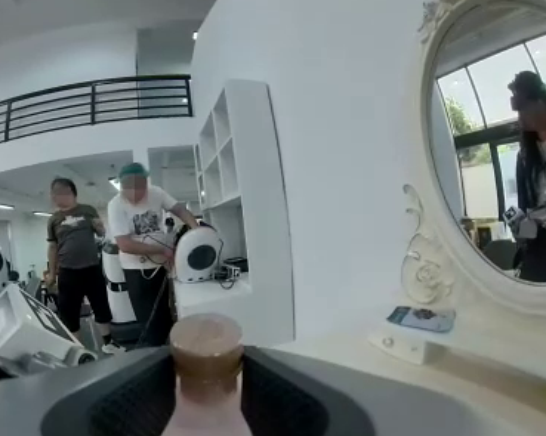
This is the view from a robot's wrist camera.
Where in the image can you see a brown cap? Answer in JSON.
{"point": [206, 343]}
